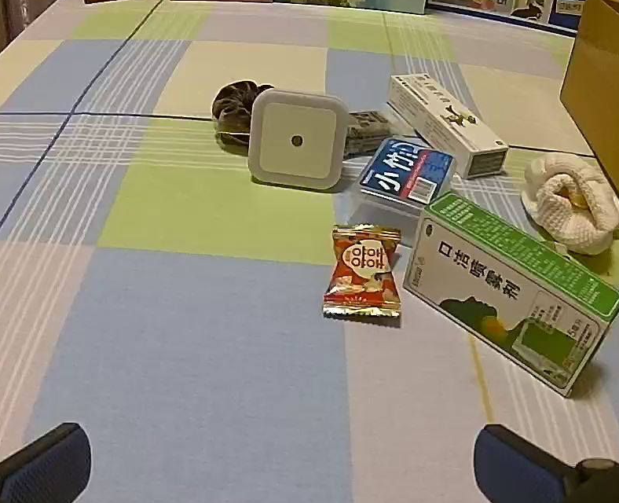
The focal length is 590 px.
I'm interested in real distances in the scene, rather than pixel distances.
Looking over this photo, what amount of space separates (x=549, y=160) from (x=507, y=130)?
0.457 feet

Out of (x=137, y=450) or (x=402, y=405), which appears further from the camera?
(x=402, y=405)

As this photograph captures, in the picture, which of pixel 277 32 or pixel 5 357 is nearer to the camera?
pixel 5 357

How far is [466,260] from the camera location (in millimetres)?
294

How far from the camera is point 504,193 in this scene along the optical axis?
43.3 centimetres

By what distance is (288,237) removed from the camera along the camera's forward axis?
1.191 ft

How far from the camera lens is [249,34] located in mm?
623

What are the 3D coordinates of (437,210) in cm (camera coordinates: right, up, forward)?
(6.7, 2.2, 30.2)

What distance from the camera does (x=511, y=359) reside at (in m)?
0.30

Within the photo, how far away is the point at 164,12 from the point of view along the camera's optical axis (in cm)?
65.8

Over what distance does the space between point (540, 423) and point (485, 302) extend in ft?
0.23

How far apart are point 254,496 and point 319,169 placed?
0.762 ft

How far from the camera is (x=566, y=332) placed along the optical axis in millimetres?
266

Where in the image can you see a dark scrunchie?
(238, 103)

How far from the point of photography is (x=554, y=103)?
0.57 m

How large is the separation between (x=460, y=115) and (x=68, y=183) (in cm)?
30.9

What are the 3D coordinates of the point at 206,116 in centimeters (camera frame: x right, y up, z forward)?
(-8.4, 11.2, 47.2)

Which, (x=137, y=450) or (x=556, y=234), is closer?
(x=137, y=450)
